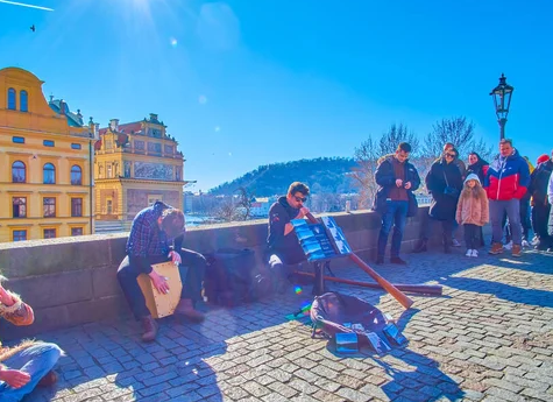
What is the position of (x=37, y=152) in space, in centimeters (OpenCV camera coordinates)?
(-2587, -524, 4483)

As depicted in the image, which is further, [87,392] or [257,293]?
[257,293]

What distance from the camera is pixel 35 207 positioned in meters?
44.1

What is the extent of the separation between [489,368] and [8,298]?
385 centimetres

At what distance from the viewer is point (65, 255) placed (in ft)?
15.0

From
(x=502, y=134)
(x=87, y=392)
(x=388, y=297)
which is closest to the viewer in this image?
(x=87, y=392)

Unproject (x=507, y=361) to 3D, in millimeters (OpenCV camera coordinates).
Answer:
(1964, 1370, 3311)

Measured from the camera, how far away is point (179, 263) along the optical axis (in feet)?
15.9

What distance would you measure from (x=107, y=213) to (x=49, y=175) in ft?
68.9

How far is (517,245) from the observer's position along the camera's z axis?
8.32 metres

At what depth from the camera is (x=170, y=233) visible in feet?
15.2

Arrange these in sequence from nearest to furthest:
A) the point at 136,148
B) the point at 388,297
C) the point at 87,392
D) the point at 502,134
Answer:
the point at 87,392, the point at 388,297, the point at 502,134, the point at 136,148

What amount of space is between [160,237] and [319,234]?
2193 mm

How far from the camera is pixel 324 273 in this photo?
19.4 feet

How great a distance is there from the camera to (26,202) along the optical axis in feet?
143

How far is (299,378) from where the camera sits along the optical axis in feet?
10.2

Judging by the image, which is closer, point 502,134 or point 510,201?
point 510,201

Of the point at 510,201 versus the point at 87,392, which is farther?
the point at 510,201

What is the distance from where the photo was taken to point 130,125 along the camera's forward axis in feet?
230

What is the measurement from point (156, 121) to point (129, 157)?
8.32 meters

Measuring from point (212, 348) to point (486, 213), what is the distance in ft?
22.8

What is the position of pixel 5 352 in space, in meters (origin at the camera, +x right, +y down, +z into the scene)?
(-2.10, 1.17, 3.13)

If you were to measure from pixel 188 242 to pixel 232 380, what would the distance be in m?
2.83
